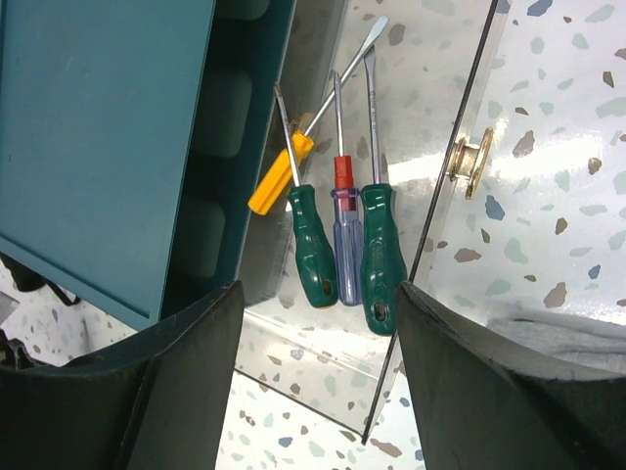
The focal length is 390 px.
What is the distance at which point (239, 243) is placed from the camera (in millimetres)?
320

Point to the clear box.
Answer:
(322,357)

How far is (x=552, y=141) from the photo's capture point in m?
0.291

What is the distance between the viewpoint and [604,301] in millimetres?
283

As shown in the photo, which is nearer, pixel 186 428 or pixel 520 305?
pixel 186 428

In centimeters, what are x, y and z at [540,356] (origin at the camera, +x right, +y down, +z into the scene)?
(4.4, 2.3, 7.5)

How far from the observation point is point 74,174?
0.293 meters

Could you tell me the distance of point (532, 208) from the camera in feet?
0.983

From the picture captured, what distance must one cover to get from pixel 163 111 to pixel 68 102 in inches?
4.03

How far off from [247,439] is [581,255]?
1.274ft

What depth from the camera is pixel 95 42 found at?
272mm

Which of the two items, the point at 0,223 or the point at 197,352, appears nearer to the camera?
the point at 197,352

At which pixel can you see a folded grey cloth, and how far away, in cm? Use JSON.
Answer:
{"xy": [565, 332], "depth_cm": 27.7}

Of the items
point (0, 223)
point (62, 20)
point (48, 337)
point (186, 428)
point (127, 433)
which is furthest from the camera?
point (48, 337)

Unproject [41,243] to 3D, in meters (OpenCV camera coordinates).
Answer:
(-0.235, 0.002, 0.319)

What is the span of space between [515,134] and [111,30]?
1.010 feet

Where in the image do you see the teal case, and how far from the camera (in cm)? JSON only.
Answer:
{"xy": [87, 138], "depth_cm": 28.3}

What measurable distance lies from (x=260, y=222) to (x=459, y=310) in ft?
0.615

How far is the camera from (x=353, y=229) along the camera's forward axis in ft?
0.859

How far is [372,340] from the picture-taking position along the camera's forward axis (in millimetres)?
367
